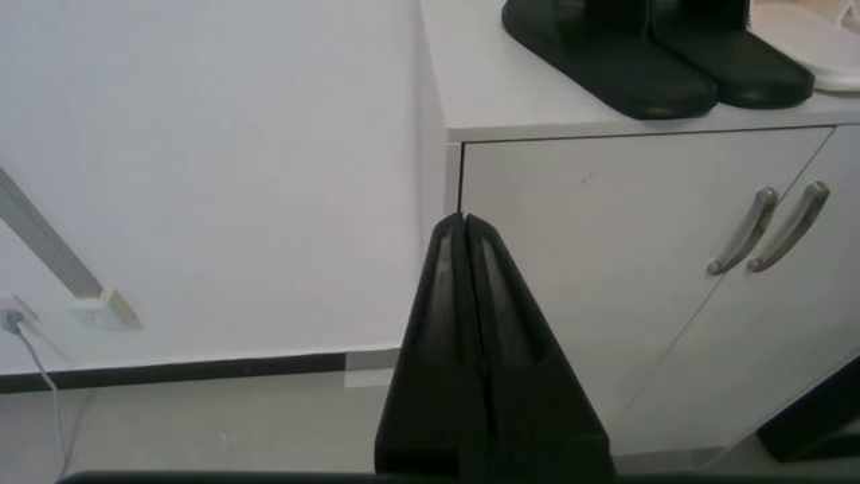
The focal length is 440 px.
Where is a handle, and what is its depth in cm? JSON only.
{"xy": [816, 194], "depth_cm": 29.2}
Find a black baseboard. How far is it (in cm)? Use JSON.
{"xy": [309, 363], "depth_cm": 85.1}
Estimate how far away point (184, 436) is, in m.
0.791
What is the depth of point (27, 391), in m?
0.833
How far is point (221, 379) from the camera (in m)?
0.857
